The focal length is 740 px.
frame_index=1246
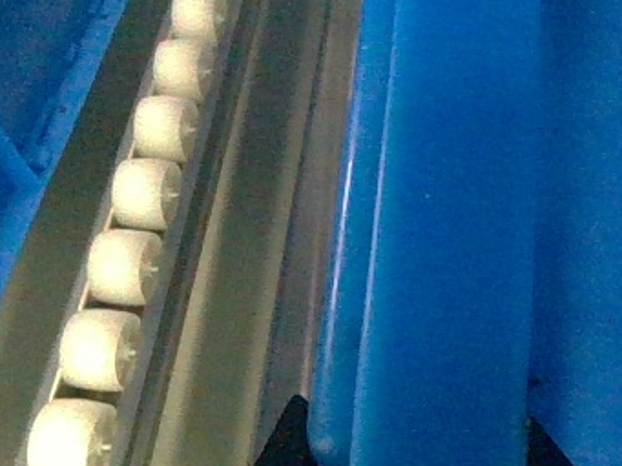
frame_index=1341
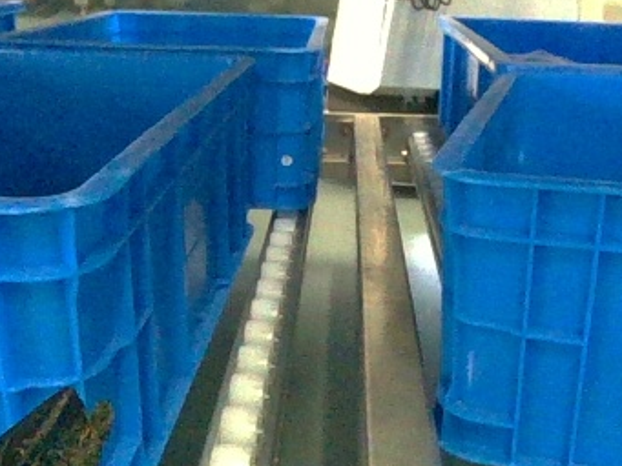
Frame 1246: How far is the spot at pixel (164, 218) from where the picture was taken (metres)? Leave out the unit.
0.307
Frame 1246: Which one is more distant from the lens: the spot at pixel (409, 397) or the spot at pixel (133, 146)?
spot at pixel (133, 146)
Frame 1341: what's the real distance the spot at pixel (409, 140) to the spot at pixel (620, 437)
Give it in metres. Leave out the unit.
0.757
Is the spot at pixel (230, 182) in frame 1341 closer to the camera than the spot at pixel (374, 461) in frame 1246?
no
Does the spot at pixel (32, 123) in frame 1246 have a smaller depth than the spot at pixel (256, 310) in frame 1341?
yes
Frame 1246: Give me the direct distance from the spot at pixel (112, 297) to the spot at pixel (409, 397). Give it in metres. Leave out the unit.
0.232
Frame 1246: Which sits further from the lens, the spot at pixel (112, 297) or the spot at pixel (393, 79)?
spot at pixel (112, 297)
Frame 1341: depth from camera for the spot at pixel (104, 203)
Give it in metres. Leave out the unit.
0.292
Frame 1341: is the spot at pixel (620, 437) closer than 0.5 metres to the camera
yes
